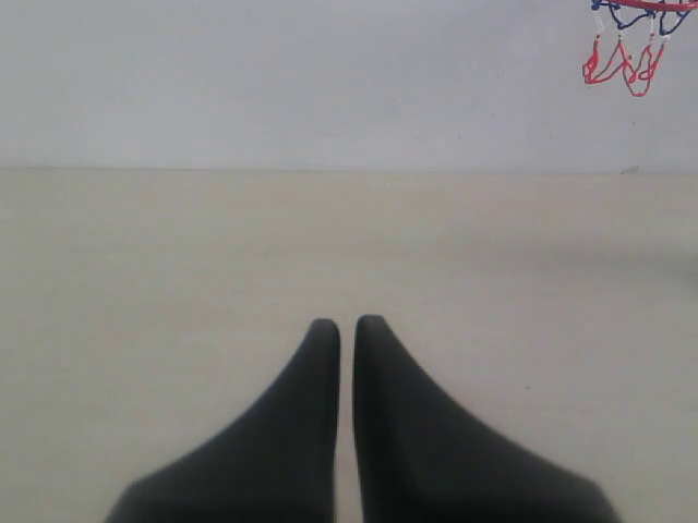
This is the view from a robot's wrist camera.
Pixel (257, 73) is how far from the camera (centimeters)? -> Approx. 63.3 centimeters
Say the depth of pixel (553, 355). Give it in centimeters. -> Approx. 40.2 centimeters
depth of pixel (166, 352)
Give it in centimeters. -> Approx. 40.6 centimeters
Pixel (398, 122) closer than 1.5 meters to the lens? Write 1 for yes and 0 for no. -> 1
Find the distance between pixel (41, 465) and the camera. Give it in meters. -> Approx. 0.324 meters
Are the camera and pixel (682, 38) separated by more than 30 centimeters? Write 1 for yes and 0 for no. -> 1
